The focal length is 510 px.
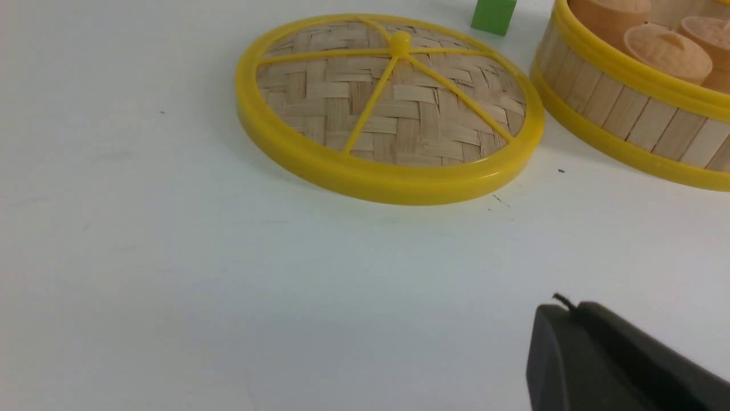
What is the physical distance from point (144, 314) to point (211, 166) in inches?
4.45

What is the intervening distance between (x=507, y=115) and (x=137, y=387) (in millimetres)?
281

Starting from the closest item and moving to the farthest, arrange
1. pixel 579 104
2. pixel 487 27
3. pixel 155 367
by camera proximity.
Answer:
pixel 155 367
pixel 579 104
pixel 487 27

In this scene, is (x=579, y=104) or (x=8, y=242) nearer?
(x=8, y=242)

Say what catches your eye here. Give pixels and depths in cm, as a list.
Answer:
- basket wall (627,113): 37.8 cm
- lid (394,108): 34.1 cm

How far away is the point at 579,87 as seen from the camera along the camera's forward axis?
0.402 m

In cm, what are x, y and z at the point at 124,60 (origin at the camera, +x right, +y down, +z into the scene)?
(-18.8, -11.7, 40.1)

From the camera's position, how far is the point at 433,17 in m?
0.555

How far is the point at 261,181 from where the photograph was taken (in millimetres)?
322

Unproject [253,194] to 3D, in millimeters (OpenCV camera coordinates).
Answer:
(-69, -10, 311)

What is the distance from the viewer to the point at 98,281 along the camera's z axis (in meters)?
0.251

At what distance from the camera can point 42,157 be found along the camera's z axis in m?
0.309

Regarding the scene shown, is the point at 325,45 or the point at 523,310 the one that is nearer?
the point at 523,310

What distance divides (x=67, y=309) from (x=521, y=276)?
23.3cm

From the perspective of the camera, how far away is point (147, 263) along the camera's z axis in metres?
0.263

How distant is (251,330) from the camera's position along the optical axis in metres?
0.243

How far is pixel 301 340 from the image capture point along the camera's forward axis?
0.243 metres

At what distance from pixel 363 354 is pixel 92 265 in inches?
5.57
